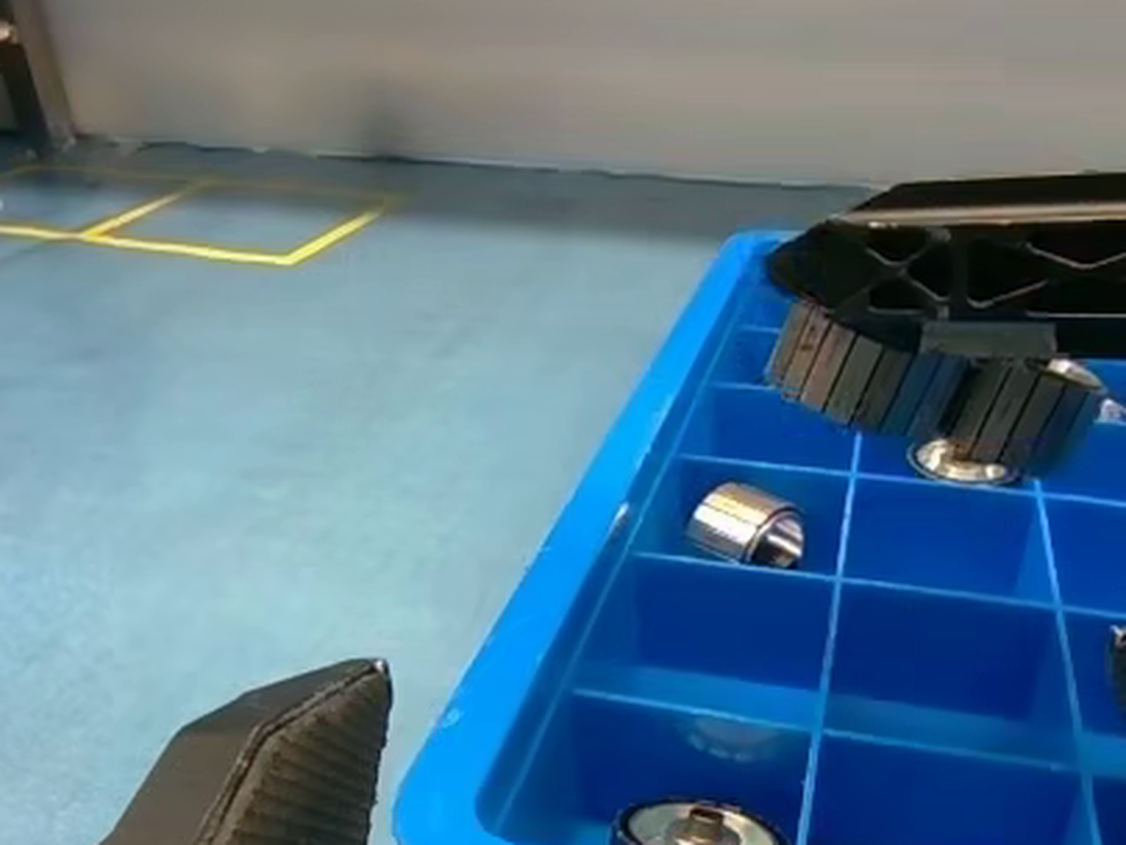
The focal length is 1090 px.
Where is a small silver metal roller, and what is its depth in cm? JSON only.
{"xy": [738, 523], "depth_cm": 30.1}
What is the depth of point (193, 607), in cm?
34.9
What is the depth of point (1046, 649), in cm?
26.8
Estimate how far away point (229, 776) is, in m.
0.075
